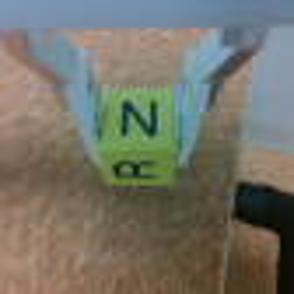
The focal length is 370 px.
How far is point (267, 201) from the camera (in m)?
0.28
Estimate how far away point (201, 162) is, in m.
0.22
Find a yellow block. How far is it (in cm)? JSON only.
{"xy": [138, 141], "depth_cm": 17.4}
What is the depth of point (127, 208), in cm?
20.0
